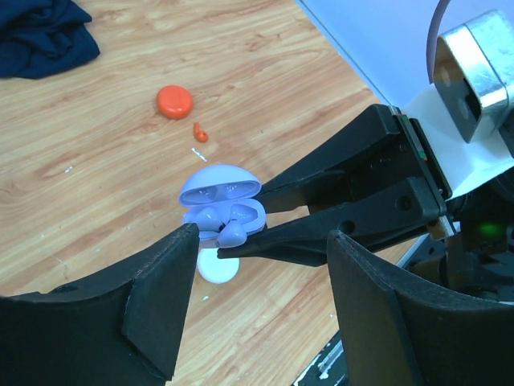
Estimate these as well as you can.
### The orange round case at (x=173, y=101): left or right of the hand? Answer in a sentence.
Pretty sure it's left.

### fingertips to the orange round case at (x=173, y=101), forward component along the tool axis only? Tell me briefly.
The orange round case at (x=173, y=101): 0.285 m.

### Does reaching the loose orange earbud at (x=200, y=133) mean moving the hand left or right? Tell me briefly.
Left.

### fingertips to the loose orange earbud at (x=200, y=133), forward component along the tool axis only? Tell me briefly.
0.258 m forward.

